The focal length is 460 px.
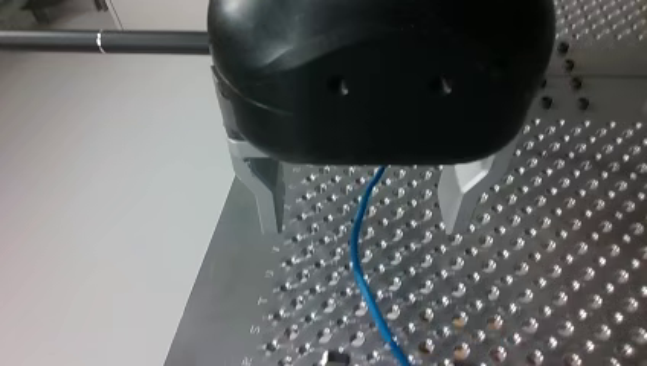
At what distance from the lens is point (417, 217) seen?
1.083 ft

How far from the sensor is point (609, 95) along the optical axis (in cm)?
41.0

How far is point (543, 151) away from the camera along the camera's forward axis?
36.7 cm

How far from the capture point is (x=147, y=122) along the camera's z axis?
1491mm

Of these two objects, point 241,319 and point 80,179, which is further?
point 80,179

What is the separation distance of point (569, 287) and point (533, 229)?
0.145 ft

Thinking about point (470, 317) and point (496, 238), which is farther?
point (496, 238)

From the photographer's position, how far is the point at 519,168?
357mm

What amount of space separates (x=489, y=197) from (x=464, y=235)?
0.041 m

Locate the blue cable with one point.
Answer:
[356, 258]

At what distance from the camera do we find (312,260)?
0.315m

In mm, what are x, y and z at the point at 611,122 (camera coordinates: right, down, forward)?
(233, -62, 384)

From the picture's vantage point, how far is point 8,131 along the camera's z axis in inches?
60.30

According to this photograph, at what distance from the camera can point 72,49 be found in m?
0.614

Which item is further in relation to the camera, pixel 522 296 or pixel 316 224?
pixel 316 224

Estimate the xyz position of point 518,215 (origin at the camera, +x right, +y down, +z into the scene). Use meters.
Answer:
(0.131, 0.013, 0.321)

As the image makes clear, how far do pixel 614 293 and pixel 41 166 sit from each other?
59.41 inches

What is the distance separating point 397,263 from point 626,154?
205 millimetres
